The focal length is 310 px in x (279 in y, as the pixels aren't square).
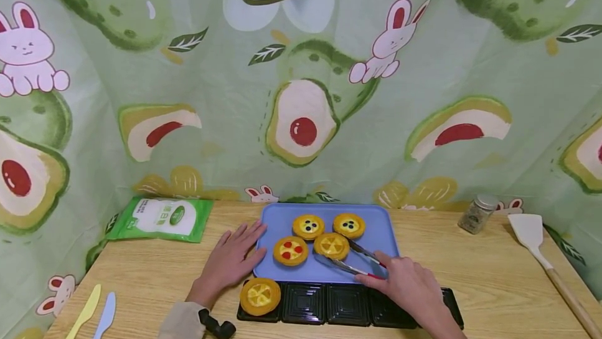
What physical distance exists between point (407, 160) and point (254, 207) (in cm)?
38.3

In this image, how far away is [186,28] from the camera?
433mm

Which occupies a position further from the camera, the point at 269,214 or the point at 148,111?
the point at 269,214

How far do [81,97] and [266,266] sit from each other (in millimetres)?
491

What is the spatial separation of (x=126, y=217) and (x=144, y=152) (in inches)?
8.13

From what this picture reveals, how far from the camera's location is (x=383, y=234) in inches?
26.89

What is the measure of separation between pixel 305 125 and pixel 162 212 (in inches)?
17.12

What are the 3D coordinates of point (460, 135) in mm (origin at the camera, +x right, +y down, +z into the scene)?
(300, -72, 583)

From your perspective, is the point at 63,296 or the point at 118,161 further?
the point at 118,161

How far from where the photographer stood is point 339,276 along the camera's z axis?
24.04 inches

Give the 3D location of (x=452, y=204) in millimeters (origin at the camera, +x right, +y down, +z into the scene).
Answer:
(359, 91, 736)

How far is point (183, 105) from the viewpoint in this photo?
559 mm

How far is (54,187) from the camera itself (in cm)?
54.1

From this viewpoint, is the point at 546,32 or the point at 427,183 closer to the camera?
the point at 546,32

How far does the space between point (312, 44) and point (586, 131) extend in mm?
535

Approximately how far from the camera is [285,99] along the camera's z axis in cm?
53.4

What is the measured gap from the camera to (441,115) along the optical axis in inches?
21.44

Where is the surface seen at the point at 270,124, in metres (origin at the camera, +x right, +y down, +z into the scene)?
(-0.057, -0.094, 0.579)

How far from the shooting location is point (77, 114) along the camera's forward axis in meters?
0.532

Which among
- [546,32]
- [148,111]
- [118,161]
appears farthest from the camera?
[118,161]

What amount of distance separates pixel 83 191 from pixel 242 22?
48.2cm

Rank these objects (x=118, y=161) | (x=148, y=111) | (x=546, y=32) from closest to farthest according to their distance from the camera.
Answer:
1. (x=546, y=32)
2. (x=148, y=111)
3. (x=118, y=161)

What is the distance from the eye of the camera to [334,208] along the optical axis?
741 millimetres
